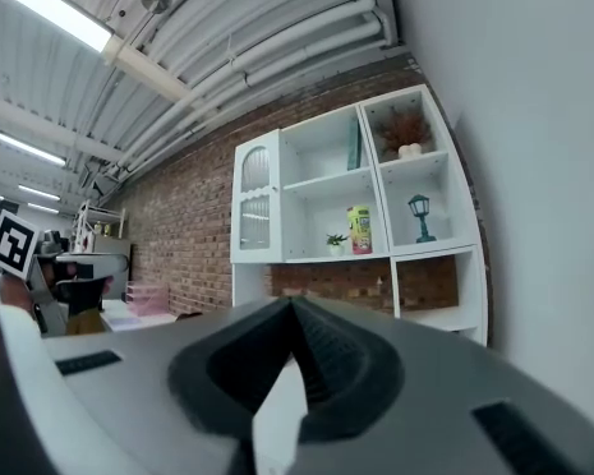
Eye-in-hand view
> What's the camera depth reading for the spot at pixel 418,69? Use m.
0.855
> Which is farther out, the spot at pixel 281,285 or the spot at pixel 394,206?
spot at pixel 281,285
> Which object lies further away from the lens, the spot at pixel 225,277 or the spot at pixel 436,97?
spot at pixel 225,277
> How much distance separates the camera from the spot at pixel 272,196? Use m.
0.840
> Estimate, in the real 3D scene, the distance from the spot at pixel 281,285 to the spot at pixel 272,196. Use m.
0.571
